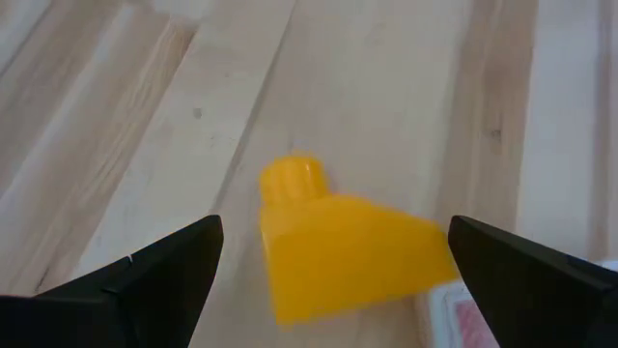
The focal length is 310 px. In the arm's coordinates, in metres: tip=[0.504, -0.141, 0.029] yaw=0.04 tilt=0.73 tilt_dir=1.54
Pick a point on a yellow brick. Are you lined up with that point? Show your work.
Yellow brick: at (337, 251)
Going straight down, the gripper lands at: (339, 231)
Gap right in the image: about -0.001 m
Gap up in the image: about -0.008 m
Image right, in the arm's axes = (cos(yaw), sin(yaw)) = (cos(0.04), sin(0.04)) = (0.999, 0.040)
Image up, in the arm's axes = (-sin(yaw), cos(yaw)) = (-0.040, 0.999)
Move = gap right * image right + gap up * image up = -0.001 * (0.999, 0.040) + (-0.008) * (-0.040, 0.999) = (-0.001, -0.008) m
Goal = tip + move = (0.504, -0.141) + (-0.001, -0.008) = (0.503, -0.149) m
Length of the move = sqrt((-0.001)^2 + (-0.008)^2) = 0.008 m
Lined up (within 0.02 m)? 0.008 < 0.02, so yes
